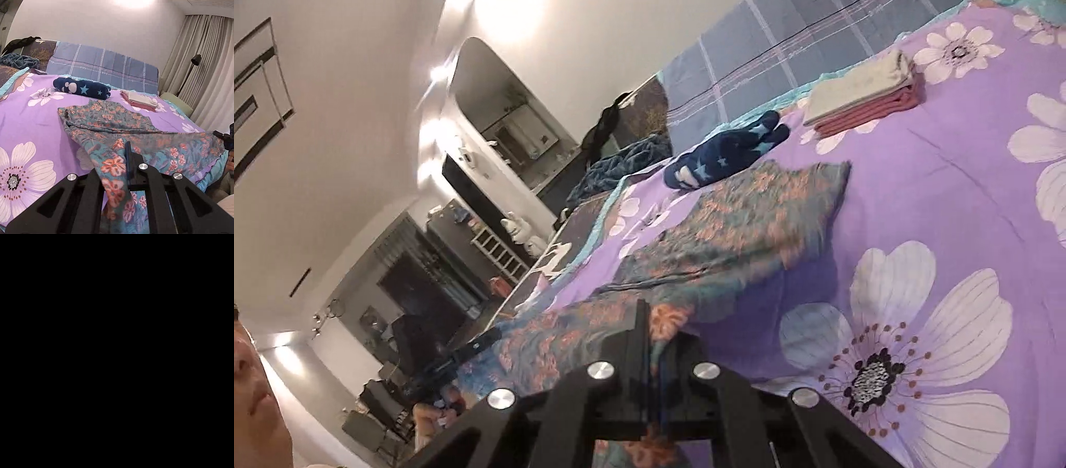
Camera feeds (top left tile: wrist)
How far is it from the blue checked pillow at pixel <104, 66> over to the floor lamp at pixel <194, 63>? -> 118.3 cm
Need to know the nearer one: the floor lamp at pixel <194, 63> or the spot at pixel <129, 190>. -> the spot at pixel <129, 190>
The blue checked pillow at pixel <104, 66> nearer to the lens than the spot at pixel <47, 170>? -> no
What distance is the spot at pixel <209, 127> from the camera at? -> 104.9 cm
